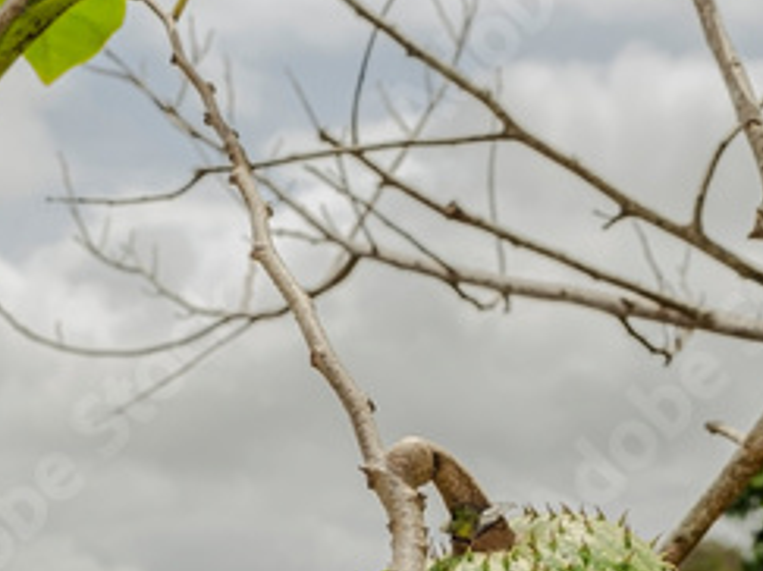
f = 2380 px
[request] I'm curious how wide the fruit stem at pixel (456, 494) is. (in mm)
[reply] 16mm.
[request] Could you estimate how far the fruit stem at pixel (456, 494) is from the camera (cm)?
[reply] 99.1cm.
